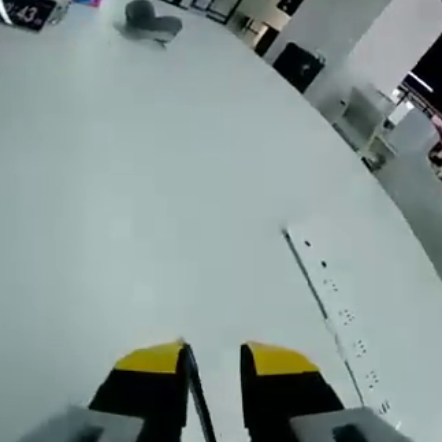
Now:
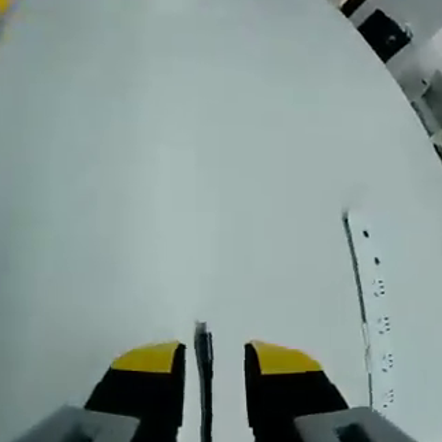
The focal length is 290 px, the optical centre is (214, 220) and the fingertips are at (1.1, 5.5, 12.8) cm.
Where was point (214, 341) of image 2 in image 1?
[193, 352]
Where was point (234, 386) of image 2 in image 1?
[229, 388]
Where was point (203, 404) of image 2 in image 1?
[199, 408]
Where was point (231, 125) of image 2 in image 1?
[171, 168]
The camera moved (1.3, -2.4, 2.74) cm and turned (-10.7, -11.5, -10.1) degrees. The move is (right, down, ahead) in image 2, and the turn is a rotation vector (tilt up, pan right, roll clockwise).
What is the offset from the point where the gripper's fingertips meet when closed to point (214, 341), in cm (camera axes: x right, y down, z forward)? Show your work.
In image 1: (193, 352)
Lens distortion: noticeable, but triangulation still works here
Without the rotation = (193, 352) rotated by (10.7, 11.5, 10.1) degrees = (234, 291)
Disparity in y = 291 - 341 = -50 px
Pixels from centre = 291 - 220 = 71 px
Depth = (focal length · move down - pixels from centre · move ahead) / disparity = (290 · (-2.4) - 71 · 2.74) / (-50) = (-696 - 194.54) / (-50) = -890.54 / (-50) = 17.8 cm
Right of the camera ≈ 0.0 cm
Down from the camera ≈ 7.9 cm
From the fingertips = (right, down, depth) - fingertips = (0.0, 7.9, 17.8) - (1.1, 5.5, 12.8) = (-1.1, 2.4, 5.0) cm
Is that point where the fingertips would close? no
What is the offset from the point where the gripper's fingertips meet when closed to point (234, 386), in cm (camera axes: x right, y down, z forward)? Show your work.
In image 1: (229, 388)
Lens distortion: noticeable, but triangulation still works here
Without the rotation = (229, 388) rotated by (10.7, 11.5, 10.1) degrees = (261, 330)
Disparity in y = 330 - 386 = -56 px
Pixels from centre = 330 - 220 = 110 px
Depth = (focal length · move down - pixels from centre · move ahead) / disparity = (290 · (-2.4) - 110 · 2.74) / (-56) = (-696 - 301.4) / (-56) = -997.4 / (-56) = 17.8 cm
Right of the camera ≈ 1.4 cm
Down from the camera ≈ 11.6 cm
From the fingertips = (right, down, depth) - fingertips = (1.4, 11.6, 17.8) - (1.1, 5.5, 12.8) = (0.3, 6.1, 5.0) cm
Is that point where the fingertips would close? no
